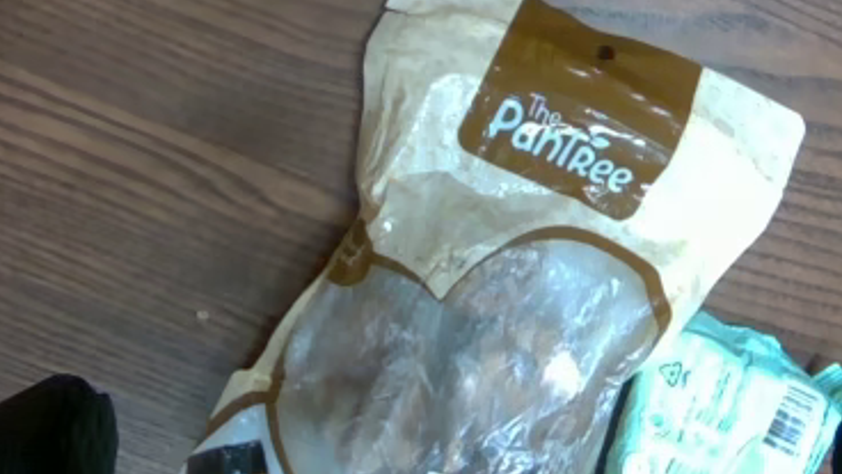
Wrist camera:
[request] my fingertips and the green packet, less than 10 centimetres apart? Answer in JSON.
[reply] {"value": false}
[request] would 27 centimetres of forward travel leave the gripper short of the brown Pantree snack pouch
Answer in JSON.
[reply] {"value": false}
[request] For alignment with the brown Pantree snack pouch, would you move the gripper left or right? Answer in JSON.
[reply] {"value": "right"}
